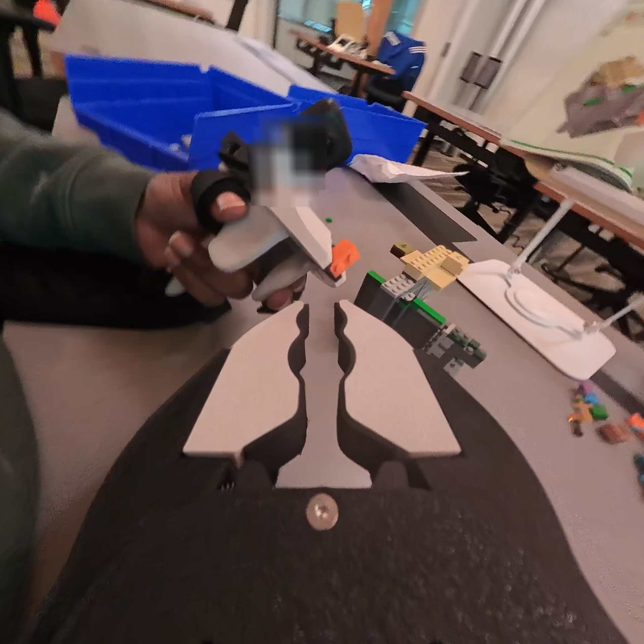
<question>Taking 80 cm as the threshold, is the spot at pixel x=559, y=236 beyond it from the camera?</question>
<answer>Yes.</answer>
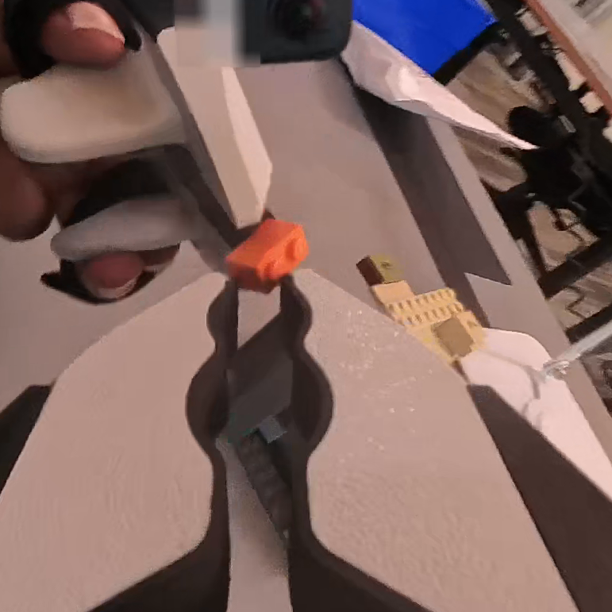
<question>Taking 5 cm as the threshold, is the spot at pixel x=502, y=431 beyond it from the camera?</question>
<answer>Yes.</answer>
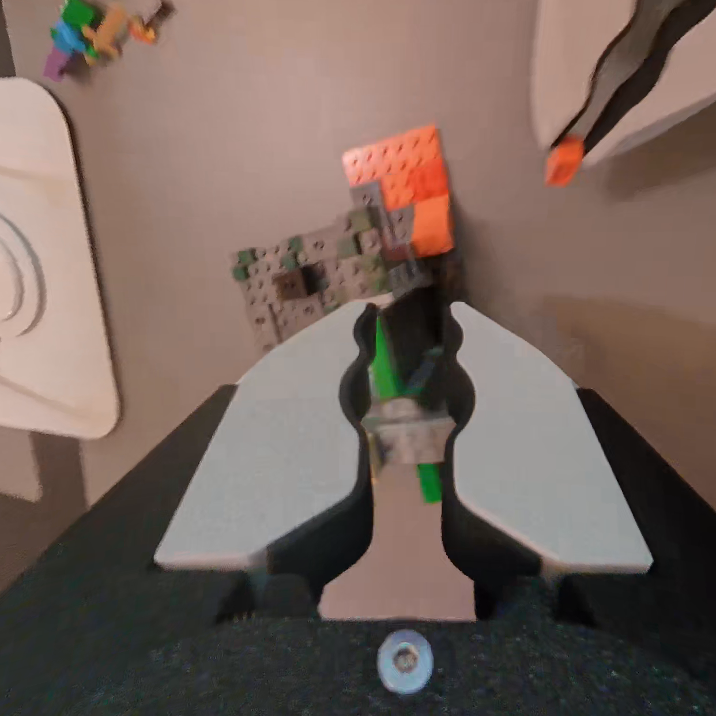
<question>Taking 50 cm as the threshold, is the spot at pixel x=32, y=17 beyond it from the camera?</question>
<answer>No.</answer>
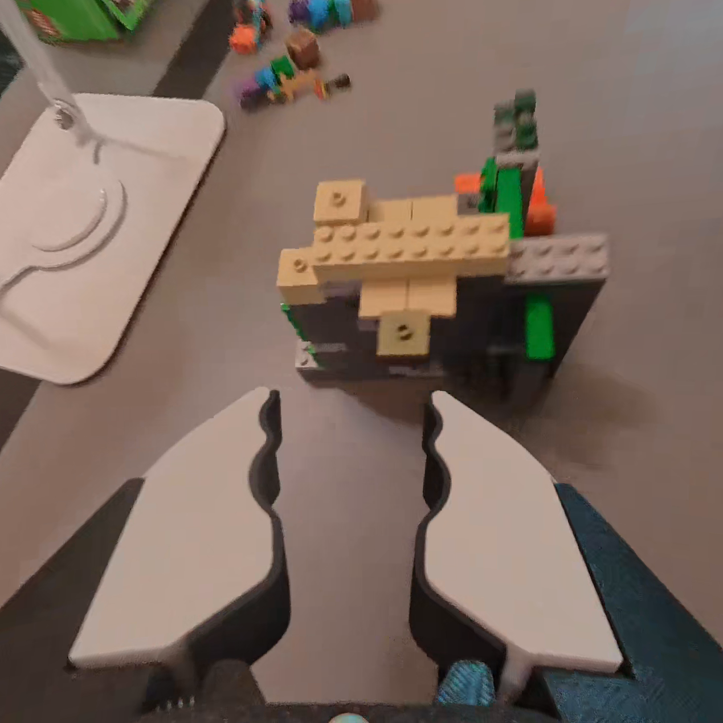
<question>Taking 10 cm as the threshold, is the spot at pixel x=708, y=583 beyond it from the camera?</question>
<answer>Yes.</answer>
